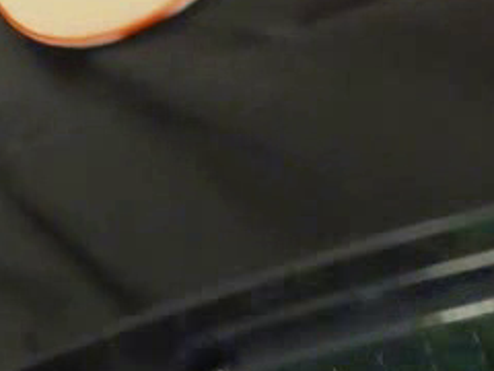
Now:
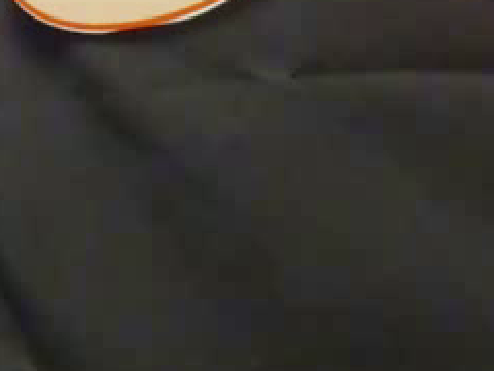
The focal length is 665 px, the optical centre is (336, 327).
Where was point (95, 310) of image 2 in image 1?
[200, 280]
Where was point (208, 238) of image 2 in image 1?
[280, 188]
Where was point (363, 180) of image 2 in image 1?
[401, 100]
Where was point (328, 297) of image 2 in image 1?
[407, 213]
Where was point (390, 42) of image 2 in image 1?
out of view
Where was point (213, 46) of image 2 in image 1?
[220, 21]
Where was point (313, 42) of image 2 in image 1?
out of view
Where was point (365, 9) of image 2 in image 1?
out of view
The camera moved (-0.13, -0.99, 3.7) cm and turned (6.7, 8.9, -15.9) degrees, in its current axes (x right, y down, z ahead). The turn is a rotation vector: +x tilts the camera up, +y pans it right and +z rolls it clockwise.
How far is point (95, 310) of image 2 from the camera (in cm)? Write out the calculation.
In image 1: (200, 280)
Lens distortion: too large to triangulate
Depth by eye ≈ 57.7 cm
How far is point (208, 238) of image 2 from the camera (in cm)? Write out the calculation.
In image 1: (280, 188)
Lens distortion: too large to triangulate
Depth by eye ≈ 53.1 cm
